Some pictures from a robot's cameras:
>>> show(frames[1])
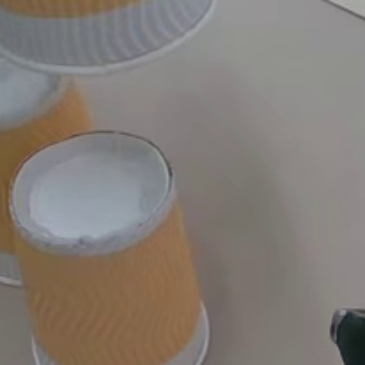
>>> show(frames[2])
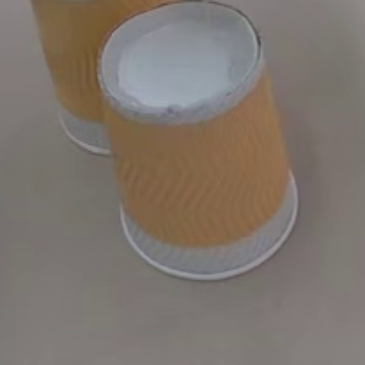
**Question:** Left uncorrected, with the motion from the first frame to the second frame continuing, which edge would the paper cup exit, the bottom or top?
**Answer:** Top.

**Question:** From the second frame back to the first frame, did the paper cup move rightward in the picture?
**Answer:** No.

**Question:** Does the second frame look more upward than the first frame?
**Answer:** No.

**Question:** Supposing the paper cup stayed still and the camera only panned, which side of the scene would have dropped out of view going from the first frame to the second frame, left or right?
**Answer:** Right.

